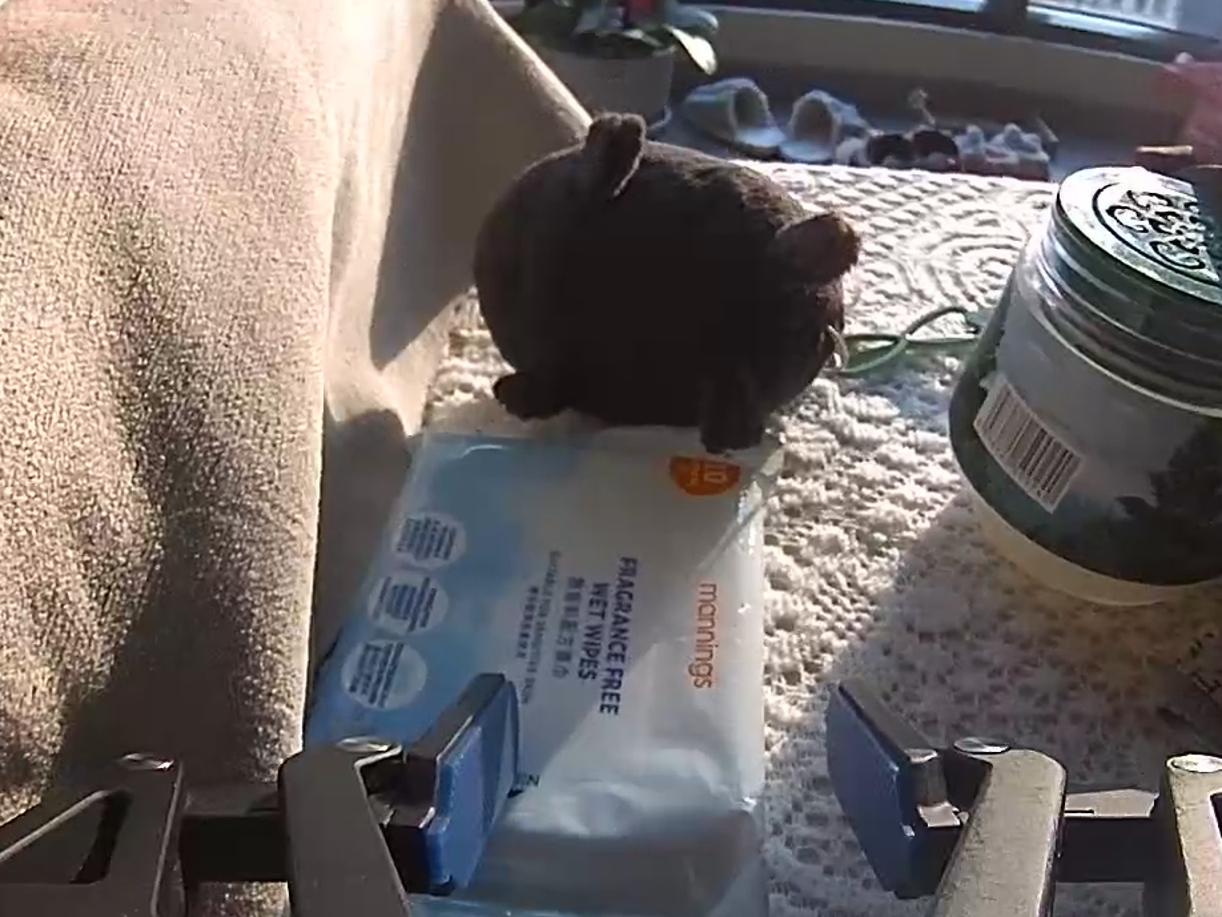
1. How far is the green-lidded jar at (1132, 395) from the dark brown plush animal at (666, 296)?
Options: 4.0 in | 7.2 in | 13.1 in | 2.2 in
4.0 in
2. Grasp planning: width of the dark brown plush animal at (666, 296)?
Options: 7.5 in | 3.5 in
3.5 in
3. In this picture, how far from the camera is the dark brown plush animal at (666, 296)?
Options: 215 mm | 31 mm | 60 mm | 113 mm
215 mm
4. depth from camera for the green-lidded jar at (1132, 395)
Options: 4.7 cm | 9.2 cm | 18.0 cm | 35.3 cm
18.0 cm
